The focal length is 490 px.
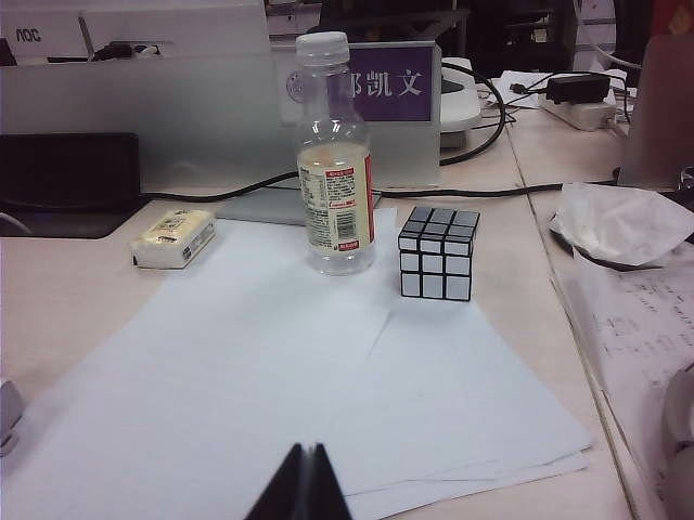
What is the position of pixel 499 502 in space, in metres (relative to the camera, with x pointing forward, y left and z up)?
(0.260, -0.077, -0.128)

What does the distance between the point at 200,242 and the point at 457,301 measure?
0.272m

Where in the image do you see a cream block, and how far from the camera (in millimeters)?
[175,237], 484 millimeters

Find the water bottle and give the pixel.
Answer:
[334,163]

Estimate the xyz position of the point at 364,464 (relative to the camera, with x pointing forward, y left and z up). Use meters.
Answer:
(0.284, -0.007, -0.118)

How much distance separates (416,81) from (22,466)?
0.490 m

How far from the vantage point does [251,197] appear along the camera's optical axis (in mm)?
619

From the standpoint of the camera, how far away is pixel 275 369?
14.01 inches

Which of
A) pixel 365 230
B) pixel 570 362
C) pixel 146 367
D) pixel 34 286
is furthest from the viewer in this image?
pixel 34 286

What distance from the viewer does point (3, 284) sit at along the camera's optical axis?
1.597 ft

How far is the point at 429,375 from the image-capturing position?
340mm

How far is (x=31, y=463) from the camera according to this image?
0.300 meters

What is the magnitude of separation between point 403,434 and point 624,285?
23.8 centimetres

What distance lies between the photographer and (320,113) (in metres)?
0.400

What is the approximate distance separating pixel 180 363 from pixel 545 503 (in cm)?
25.9

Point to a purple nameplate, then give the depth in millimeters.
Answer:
(393,82), 553 millimeters

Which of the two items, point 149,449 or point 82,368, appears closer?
point 149,449

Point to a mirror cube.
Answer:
[439,252]

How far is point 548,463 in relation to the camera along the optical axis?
277mm

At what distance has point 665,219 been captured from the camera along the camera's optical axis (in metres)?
0.421
